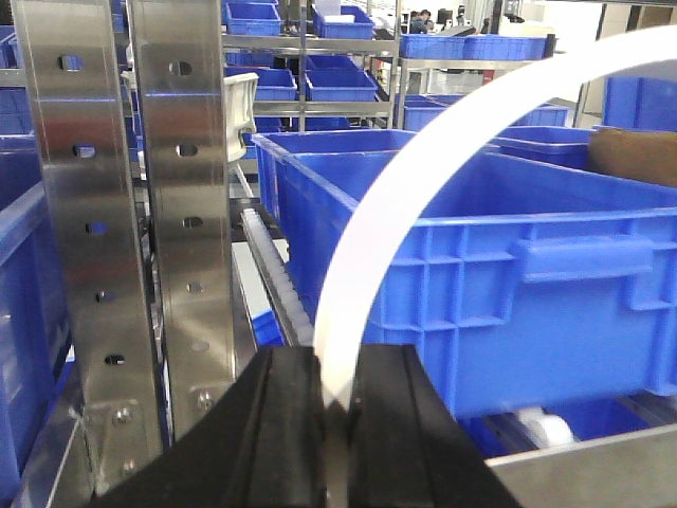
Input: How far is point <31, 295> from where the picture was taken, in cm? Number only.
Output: 35.5
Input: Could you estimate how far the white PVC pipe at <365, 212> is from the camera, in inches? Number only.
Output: 4.4
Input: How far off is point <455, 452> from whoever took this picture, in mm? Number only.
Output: 77
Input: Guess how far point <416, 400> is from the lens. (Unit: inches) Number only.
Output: 3.5
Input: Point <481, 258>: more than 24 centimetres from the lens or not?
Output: yes
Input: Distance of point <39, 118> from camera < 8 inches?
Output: no
